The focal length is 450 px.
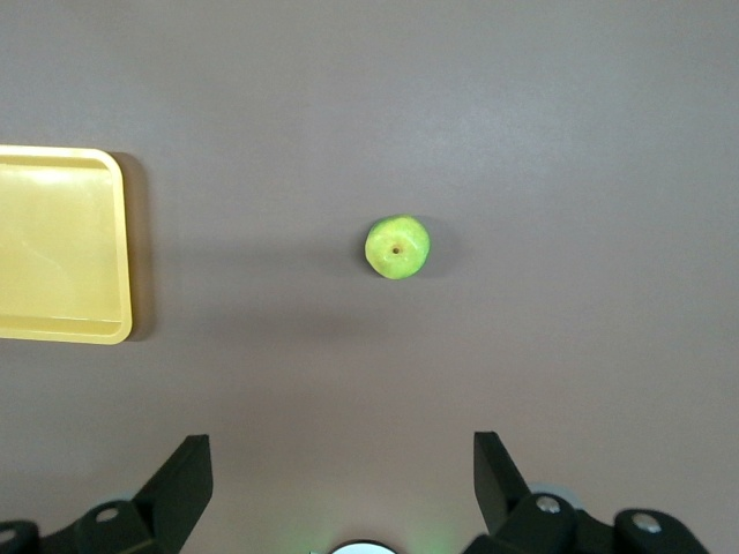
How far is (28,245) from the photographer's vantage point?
621mm

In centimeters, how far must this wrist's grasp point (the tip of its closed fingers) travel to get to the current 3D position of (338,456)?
53.6

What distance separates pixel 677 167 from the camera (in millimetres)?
541

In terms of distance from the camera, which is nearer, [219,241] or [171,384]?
[219,241]

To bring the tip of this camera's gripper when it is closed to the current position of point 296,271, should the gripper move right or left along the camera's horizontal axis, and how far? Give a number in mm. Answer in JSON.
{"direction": "left", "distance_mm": 92}

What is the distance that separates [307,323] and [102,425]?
0.367m

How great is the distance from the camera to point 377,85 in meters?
0.546

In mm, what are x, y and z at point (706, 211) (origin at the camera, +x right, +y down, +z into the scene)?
(414, -83, 549)

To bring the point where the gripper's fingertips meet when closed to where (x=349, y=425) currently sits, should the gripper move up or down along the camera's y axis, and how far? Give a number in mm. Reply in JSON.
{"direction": "down", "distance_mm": 153}

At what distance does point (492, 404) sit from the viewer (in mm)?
624

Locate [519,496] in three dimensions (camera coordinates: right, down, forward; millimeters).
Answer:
(37, 56, 113)

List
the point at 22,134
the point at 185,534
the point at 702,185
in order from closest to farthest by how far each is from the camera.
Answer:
the point at 185,534, the point at 702,185, the point at 22,134

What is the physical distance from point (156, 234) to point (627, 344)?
65.2 centimetres

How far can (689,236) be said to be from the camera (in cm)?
55.6

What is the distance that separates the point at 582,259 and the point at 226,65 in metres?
0.513

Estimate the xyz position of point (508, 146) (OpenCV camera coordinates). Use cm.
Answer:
(16.8, -16.4, 55.0)

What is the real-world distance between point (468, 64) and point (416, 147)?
11.4 cm

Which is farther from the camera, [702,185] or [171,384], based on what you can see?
[171,384]

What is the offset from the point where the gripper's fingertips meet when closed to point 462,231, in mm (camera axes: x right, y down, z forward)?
(127, -121, 413)

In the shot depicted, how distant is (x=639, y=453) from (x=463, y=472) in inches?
9.71

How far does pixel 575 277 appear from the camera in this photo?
578 millimetres

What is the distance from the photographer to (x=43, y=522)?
28.51 inches

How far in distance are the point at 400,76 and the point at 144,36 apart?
0.324 m

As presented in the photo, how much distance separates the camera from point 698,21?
0.506m

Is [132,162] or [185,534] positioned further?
[132,162]

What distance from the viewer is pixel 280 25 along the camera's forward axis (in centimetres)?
53.9

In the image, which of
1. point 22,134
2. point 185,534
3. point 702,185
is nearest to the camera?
point 185,534
